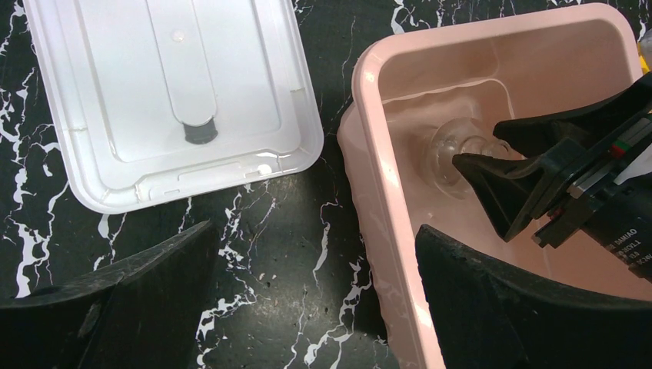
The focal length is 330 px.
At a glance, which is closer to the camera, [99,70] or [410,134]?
[99,70]

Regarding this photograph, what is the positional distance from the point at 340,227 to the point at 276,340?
125 mm

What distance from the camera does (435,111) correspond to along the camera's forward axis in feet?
1.17

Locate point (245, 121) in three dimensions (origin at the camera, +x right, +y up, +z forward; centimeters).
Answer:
(-7.0, 6.2, 31.1)

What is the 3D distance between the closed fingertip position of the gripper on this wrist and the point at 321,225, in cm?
18.1

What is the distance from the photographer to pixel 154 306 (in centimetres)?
9.3

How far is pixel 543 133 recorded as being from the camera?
24.1 centimetres

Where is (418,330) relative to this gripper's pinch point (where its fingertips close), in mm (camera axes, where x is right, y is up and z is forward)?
(59, -65, 43)

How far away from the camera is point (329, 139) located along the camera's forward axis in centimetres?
33.3

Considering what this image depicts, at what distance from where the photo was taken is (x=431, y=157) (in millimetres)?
310

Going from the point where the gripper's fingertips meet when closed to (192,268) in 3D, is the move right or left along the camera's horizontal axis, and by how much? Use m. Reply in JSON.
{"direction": "left", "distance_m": 0.044}

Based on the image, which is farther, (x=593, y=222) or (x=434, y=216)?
(x=434, y=216)

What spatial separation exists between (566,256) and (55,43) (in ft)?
1.62

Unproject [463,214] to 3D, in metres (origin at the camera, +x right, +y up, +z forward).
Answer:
(0.155, -0.029, 0.358)

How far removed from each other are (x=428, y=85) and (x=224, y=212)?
21.5 cm

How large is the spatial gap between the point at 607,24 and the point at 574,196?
148 millimetres

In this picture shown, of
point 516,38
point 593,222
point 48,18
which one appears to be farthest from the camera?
point 48,18

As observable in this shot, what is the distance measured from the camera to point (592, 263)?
28.8 centimetres

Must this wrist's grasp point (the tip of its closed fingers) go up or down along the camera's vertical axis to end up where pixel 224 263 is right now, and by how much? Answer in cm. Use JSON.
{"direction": "down", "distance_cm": 5.1}

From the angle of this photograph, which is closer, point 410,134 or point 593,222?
point 593,222

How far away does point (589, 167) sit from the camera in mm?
169

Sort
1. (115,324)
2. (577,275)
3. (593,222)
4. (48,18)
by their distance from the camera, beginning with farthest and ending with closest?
1. (577,275)
2. (48,18)
3. (593,222)
4. (115,324)

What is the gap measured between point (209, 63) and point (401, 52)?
0.628 feet

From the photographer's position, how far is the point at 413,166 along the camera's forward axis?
347 millimetres

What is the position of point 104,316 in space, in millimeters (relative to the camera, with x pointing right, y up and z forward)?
(-47, -28, 72)

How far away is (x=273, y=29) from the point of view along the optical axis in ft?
1.04

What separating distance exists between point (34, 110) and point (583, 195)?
0.40m
